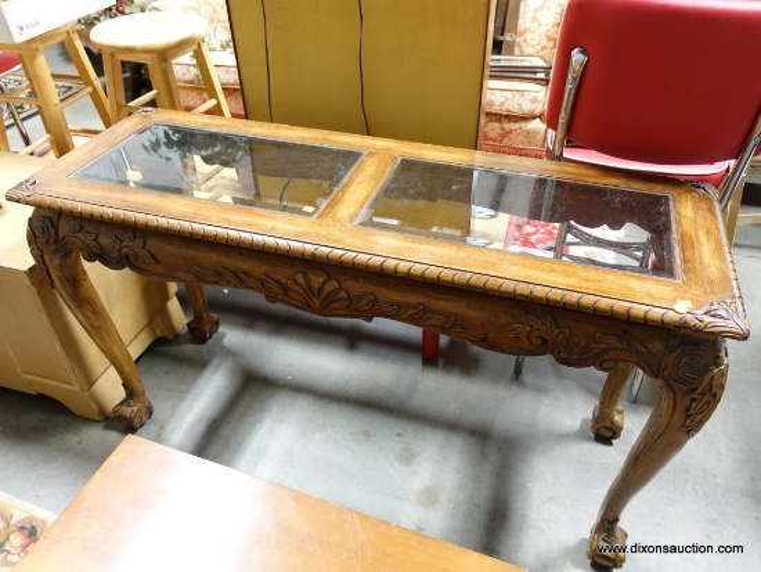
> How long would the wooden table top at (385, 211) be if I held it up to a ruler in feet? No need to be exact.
approximately 4ft
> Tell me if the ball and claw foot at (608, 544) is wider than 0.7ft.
no
